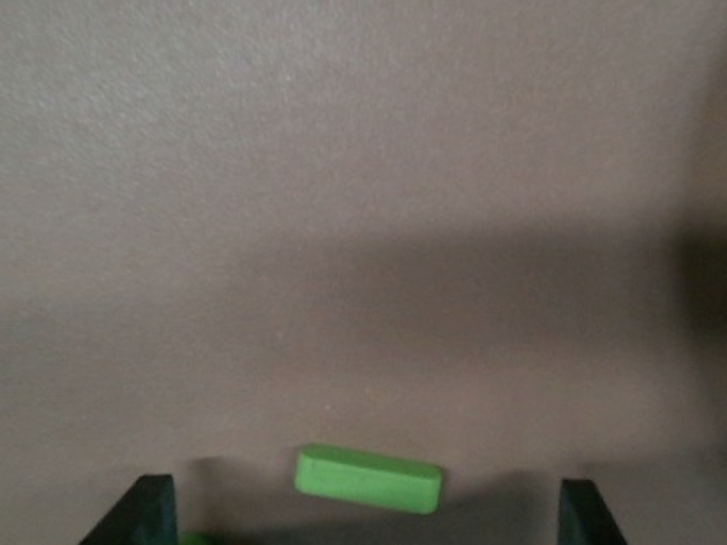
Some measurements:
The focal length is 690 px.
Operator: From this vantage point, how far off is point [558, 286] in inches?
Robot: 5.9 inches
Operator: Along the viewing direction, how far away is point [73, 406] in inches?
Robot: 6.5 inches
Operator: Tell me how far into the scene point [666, 302] sits, measured from the camera. [inches]
Robot: 5.8 inches
Operator: How much distance separates the camera from point [127, 473] in inches?
Robot: 6.5 inches
Operator: How far away does point [318, 290] sit from the point where this was shot in inches?
Robot: 6.1 inches
Operator: Using depth, how far is point [73, 406] from point [558, 286] in inches?
Robot: 4.5 inches
Operator: How far does the camera sit from point [92, 471] in inches?
Robot: 6.6 inches
Operator: If you stretched a string from point [378, 538] straight to point [92, 471], how long would it be in inches?
Robot: 2.7 inches
